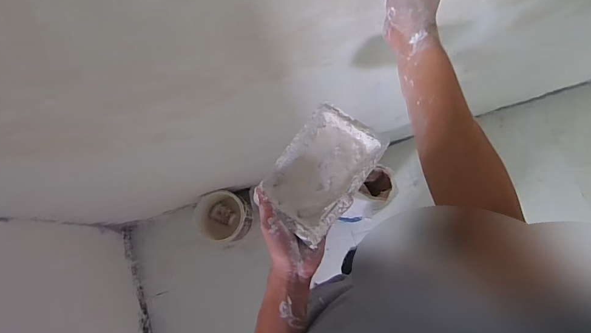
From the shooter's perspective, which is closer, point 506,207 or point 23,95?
point 506,207

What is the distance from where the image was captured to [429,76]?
38.5 centimetres

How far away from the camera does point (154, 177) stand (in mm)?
1198

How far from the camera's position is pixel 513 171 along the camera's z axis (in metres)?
1.504

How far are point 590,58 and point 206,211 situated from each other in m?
1.596

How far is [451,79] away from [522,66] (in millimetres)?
1233

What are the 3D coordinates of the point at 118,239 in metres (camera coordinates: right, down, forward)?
(-0.658, 0.269, 1.405)

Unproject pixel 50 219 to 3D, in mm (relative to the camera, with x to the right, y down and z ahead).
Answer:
(-698, 150, 1089)

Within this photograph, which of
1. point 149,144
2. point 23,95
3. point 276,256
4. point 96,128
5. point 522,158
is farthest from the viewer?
point 522,158

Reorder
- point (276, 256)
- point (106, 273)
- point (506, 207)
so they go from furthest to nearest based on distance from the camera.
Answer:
point (106, 273) > point (276, 256) > point (506, 207)

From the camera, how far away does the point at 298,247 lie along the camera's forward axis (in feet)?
1.640

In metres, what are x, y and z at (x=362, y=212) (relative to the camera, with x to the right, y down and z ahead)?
(0.209, 0.140, 1.097)

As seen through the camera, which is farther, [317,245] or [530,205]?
[530,205]

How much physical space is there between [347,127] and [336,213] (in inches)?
5.18

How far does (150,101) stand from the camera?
1.064 meters

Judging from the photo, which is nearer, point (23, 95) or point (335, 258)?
point (23, 95)

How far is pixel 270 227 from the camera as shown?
0.495m

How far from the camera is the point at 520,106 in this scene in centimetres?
141.8

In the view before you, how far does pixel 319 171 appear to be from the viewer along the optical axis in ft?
1.774

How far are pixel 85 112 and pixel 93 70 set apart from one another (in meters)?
0.111

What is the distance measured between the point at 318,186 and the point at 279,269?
12.9cm

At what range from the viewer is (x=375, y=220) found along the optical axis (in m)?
1.397

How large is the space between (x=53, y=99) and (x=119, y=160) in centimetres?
26.2
